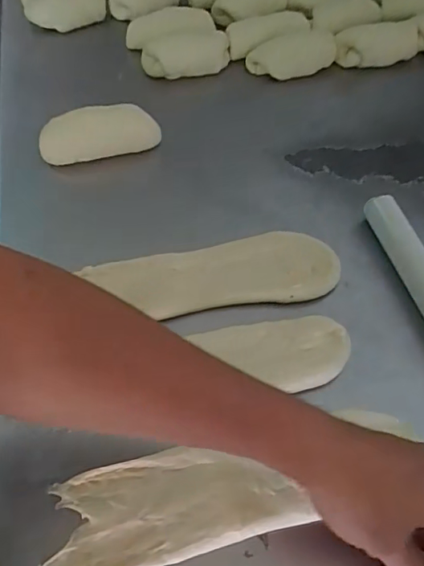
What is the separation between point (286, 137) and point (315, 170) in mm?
81

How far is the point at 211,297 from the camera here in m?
0.47

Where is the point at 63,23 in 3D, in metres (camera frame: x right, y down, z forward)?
(-0.215, -0.373, 0.732)

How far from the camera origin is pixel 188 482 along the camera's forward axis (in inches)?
14.36

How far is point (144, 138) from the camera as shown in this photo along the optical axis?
563 millimetres

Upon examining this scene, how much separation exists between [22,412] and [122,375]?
0.06m

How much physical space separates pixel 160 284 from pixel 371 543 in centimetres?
27.3

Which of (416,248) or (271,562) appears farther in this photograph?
(416,248)

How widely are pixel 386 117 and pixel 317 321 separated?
0.33m

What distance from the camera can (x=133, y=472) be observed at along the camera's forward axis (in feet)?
1.23

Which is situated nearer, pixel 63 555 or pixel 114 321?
pixel 114 321

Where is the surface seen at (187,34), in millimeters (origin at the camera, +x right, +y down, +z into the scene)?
(-32, -321, 657)

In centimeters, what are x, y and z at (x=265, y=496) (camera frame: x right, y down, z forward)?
(3.8, 15.3, 35.9)

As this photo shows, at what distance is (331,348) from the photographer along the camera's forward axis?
42.5 centimetres

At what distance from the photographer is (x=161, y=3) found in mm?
730

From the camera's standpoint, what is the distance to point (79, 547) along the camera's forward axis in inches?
13.57

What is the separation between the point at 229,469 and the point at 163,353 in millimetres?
142

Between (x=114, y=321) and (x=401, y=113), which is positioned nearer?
(x=114, y=321)

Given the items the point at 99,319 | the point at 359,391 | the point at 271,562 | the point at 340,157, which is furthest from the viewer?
the point at 340,157

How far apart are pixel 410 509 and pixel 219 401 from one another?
12.5 cm

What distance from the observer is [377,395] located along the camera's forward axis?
42.2 centimetres

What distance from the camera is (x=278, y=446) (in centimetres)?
27.8

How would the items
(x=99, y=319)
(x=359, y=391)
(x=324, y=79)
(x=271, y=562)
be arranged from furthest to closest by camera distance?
(x=324, y=79), (x=359, y=391), (x=271, y=562), (x=99, y=319)
